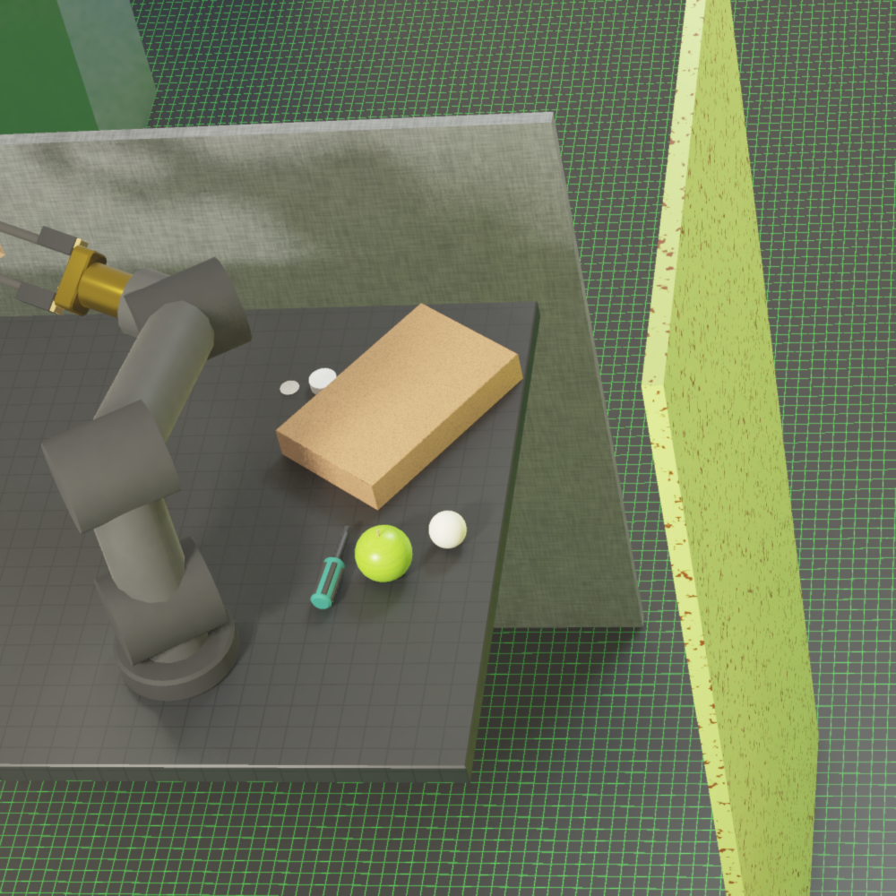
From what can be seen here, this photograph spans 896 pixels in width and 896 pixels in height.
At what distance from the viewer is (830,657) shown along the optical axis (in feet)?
14.373

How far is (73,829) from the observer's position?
4.391 meters

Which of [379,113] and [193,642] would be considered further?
[379,113]

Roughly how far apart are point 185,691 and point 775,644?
30.92 inches

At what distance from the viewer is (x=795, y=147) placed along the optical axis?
515.5cm

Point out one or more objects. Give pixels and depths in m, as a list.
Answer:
- cap [321, 379]: 3.652 m
- screwdriver [331, 574]: 3.413 m

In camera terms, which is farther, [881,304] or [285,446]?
[881,304]

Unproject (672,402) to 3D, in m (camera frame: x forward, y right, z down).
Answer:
(2.799, 0.209, -0.042)

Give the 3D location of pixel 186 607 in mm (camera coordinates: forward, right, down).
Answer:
(3289, -286, 175)

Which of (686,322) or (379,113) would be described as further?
(379,113)

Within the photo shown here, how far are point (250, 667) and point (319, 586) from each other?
122 millimetres

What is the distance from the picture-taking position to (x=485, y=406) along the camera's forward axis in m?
3.580

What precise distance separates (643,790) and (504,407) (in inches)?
35.17

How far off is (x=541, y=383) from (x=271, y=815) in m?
0.763

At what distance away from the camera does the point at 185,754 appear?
3.300 m

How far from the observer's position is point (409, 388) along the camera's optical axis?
357.5 centimetres

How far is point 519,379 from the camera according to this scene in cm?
361.0

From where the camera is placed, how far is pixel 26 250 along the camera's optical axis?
4057mm
